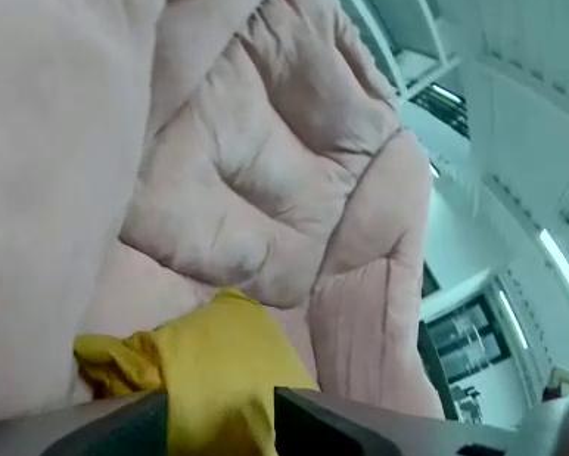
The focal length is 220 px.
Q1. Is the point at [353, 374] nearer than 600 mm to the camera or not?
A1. Yes

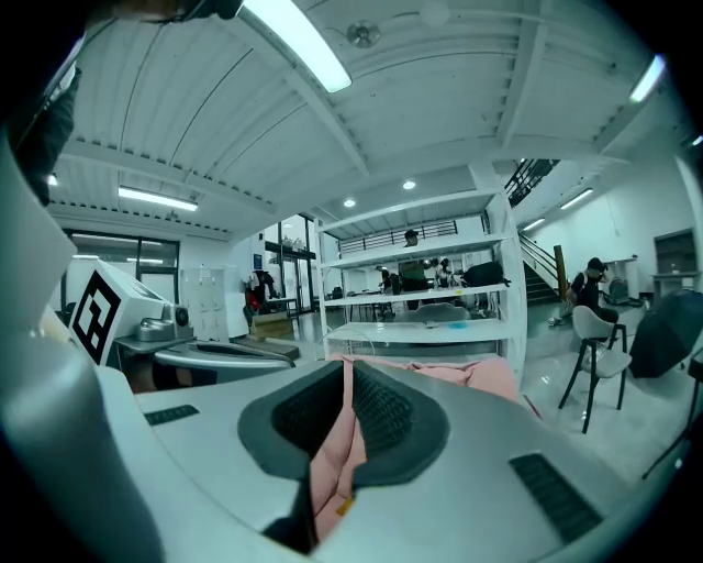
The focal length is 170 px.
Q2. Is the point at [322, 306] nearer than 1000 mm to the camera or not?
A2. No

